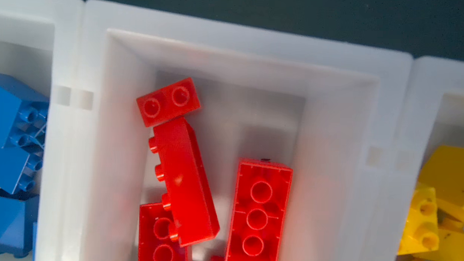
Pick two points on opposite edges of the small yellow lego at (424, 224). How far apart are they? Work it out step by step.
Physical size ≈ 3.2 cm
Endpoints: (417, 252), (434, 189)
Apparent size = √((434 - 417)² + (252 - 189)²) = 65 px
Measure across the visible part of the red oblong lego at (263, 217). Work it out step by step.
Physical size ≈ 3.1 cm
Endpoints: (232, 212), (283, 221)
Apparent size = √((283 - 232)² + (221 - 212)²) = 52 px
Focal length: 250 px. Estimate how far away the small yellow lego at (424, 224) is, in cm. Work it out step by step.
Depth = focal length · physical size / apparent size = 250 · 3.2 / 65 = 12.3 cm
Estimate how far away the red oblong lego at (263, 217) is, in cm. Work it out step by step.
Depth = focal length · physical size / apparent size = 250 · 3.1 / 52 = 14.9 cm
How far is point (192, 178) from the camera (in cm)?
13.9
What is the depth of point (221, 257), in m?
0.180
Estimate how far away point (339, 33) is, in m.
0.161
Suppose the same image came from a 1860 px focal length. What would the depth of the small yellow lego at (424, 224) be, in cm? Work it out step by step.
Depth = focal length · physical size / apparent size = 1860 · 3.2 / 65 = 91.6 cm
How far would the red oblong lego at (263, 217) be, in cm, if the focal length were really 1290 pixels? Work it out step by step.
Depth = focal length · physical size / apparent size = 1290 · 3.1 / 52 = 76.9 cm
